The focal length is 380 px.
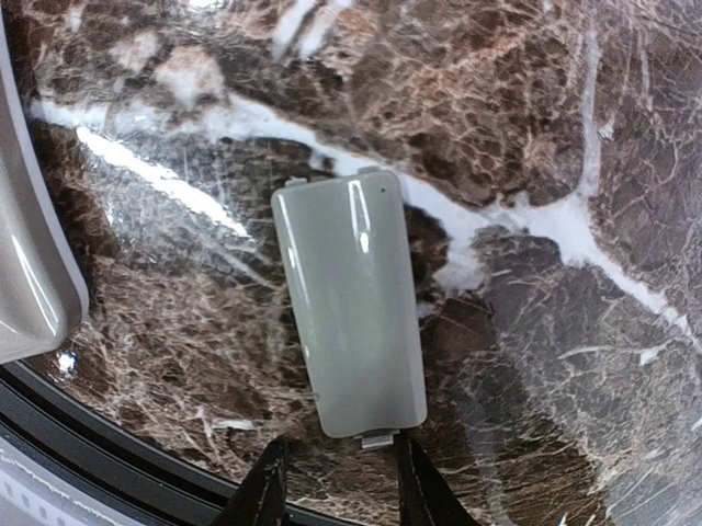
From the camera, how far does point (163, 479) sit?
10.2cm

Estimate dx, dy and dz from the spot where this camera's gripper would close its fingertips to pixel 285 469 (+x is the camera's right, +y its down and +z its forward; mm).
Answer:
(-14, -1, -11)

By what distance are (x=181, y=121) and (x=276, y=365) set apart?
0.056 meters

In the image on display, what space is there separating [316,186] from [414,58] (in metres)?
0.030

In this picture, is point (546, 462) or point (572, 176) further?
point (546, 462)

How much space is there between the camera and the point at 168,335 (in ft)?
0.265

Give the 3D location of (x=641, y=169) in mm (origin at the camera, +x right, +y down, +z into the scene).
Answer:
(70, -22, 66)

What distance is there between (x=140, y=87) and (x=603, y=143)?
0.317 ft

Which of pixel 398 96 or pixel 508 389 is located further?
pixel 508 389

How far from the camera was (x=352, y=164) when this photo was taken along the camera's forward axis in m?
0.068

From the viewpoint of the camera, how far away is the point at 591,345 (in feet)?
0.272

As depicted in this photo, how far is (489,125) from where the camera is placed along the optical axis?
0.212 ft

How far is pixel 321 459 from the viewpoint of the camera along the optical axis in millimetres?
95

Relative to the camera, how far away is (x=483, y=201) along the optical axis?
0.070m

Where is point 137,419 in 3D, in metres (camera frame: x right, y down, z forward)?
(-0.059, 0.045, 0.091)

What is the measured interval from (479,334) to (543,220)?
29mm

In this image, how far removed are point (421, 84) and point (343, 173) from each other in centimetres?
2.2

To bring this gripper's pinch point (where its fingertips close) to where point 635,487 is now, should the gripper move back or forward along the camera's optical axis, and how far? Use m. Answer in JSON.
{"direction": "forward", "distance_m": 0.020}

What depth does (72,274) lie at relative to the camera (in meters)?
0.068

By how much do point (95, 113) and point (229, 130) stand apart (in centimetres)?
3.1

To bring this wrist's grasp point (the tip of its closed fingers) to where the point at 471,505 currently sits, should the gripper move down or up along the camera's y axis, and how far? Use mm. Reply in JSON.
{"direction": "down", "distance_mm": 32}

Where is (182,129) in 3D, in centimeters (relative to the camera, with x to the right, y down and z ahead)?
(-3.0, -2.6, 6.5)

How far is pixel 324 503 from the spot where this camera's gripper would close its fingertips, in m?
0.027

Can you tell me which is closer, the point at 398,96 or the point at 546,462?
the point at 398,96

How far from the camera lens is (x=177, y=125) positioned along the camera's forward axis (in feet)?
0.211
